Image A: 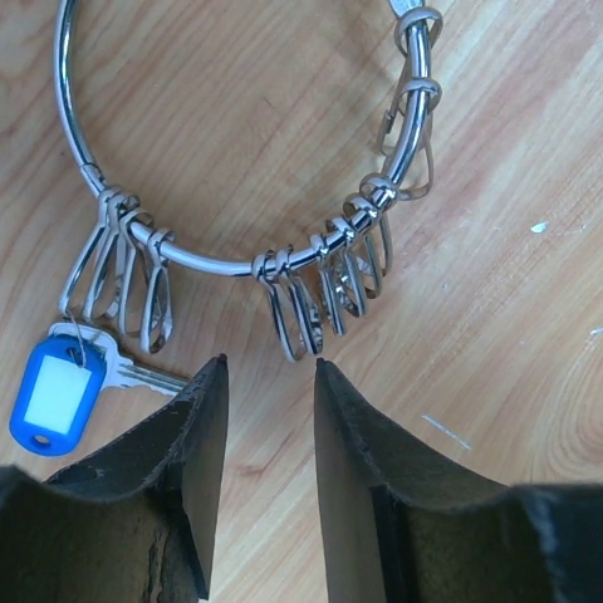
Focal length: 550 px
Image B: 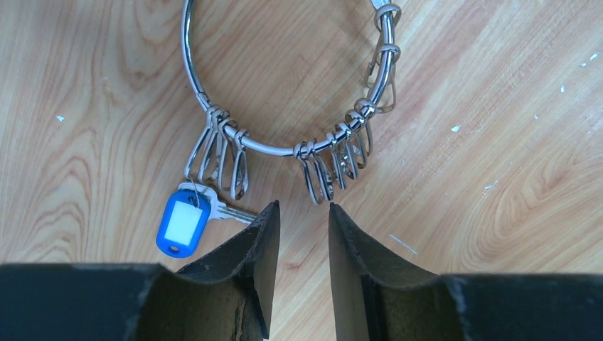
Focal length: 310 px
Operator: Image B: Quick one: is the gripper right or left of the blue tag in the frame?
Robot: right
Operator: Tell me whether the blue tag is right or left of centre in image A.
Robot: left
